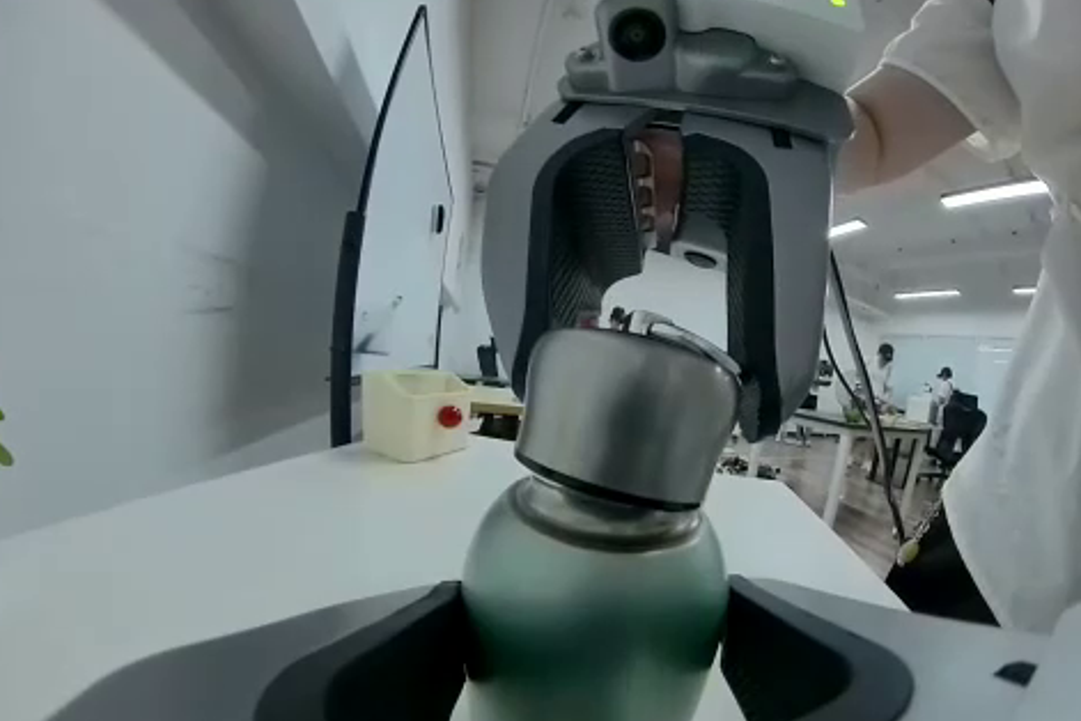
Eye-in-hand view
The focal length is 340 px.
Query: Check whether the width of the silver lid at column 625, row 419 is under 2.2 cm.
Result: no
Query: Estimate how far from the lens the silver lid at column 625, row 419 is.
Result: 7.0 cm
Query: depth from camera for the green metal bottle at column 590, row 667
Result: 7.1 cm
